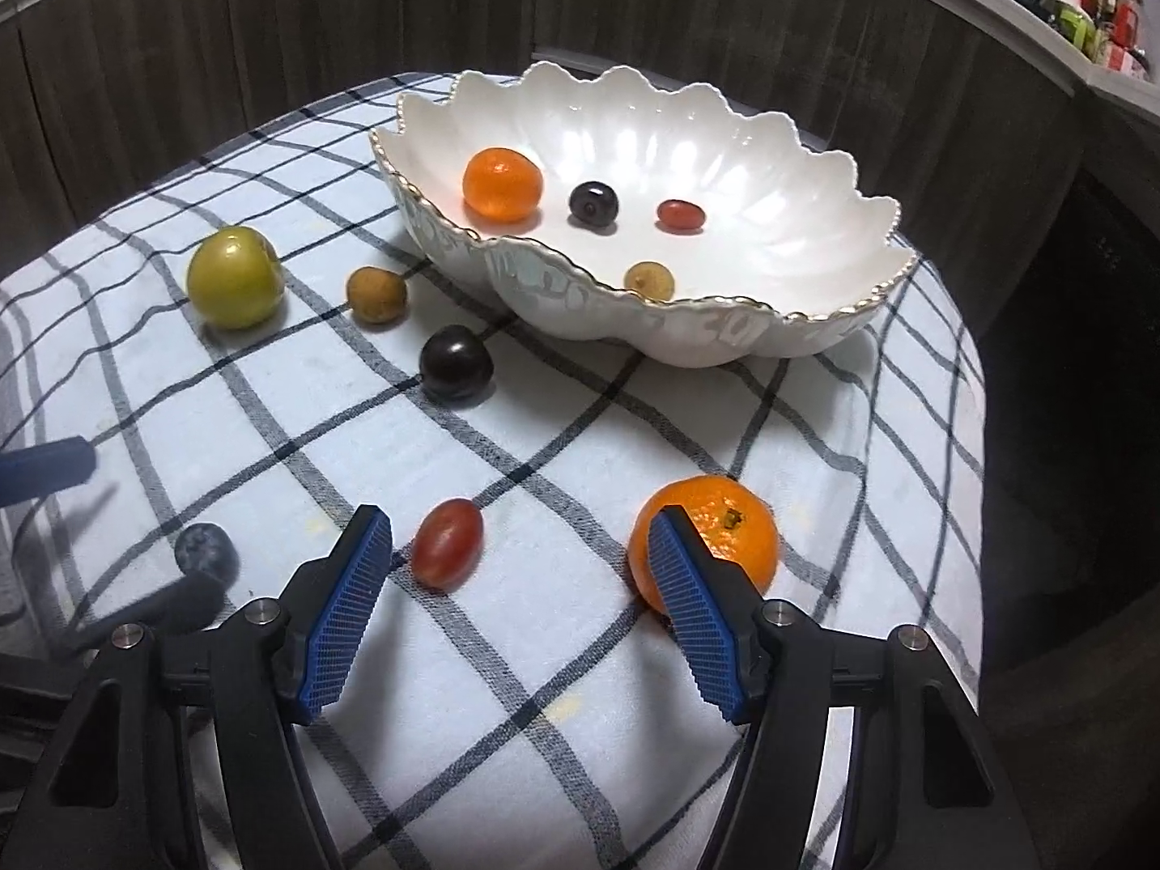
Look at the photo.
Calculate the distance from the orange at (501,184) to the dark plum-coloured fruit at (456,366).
11.4 cm.
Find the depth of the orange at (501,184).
24.2 cm.
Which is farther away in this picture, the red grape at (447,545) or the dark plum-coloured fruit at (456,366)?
The dark plum-coloured fruit.
